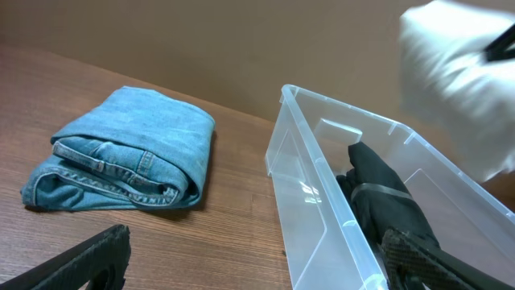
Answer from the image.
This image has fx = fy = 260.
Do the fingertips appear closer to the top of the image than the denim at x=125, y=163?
nope

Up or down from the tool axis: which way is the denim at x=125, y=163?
down

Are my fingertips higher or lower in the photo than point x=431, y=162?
lower

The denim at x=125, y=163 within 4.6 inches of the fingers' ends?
nope

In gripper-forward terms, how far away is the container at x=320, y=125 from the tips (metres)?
0.376 metres

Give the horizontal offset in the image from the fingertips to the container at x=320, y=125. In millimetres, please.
112 millimetres right

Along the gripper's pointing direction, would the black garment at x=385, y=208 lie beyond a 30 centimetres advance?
nope

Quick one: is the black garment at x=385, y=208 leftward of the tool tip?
nope

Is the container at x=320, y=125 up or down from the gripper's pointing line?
down

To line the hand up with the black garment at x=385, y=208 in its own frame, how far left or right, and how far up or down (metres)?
0.144 metres right and 0.122 metres down

